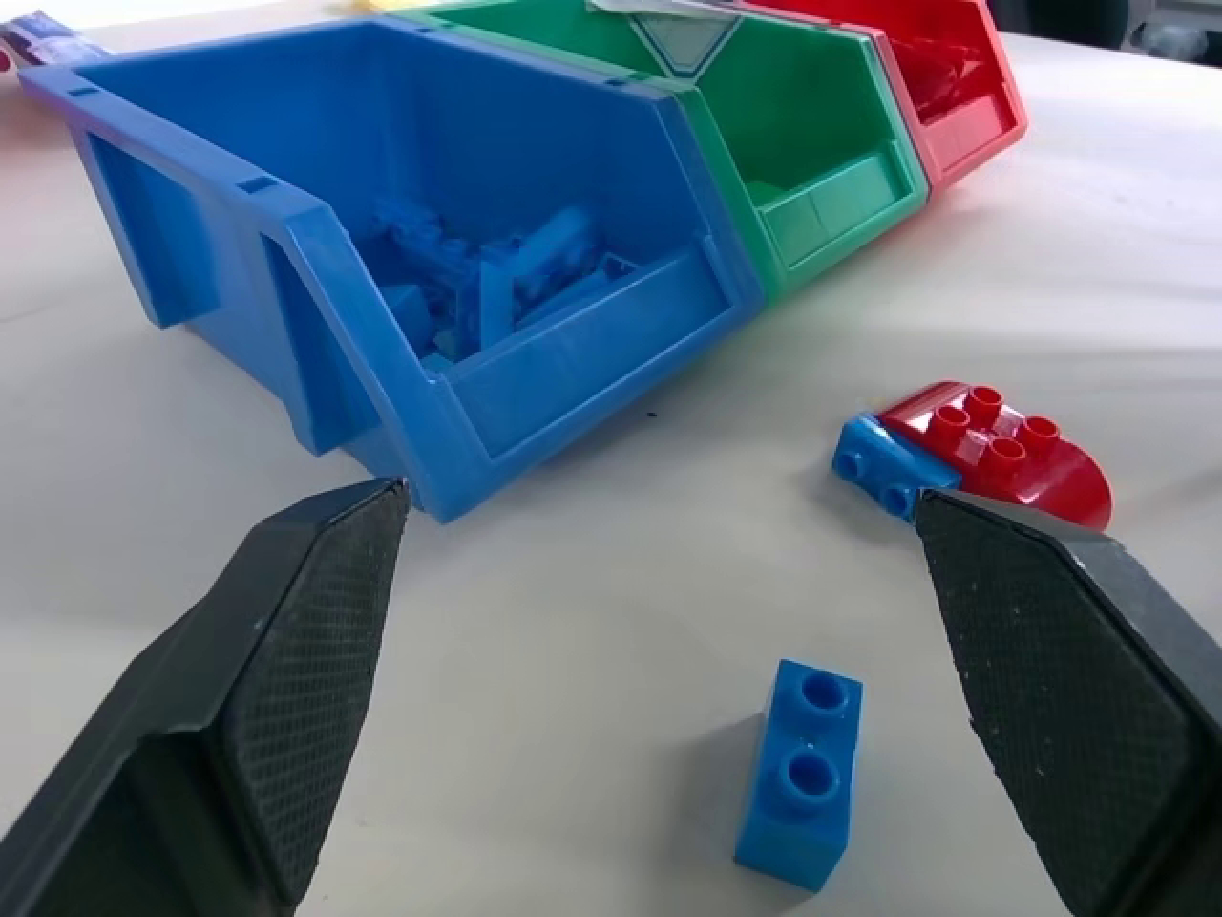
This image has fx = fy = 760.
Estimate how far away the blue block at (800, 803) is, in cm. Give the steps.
True span ≈ 3.6 cm
Endpoints: (784, 879), (830, 672)
Apparent span = √((830 - 784)² + (879 - 672)²) = 212 px
Distance from the camera = focal length × true span / apparent span = 760 × 3.6 / 212 = 12.9 cm
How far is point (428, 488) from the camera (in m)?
0.162
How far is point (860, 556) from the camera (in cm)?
18.7
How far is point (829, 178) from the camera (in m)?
0.262
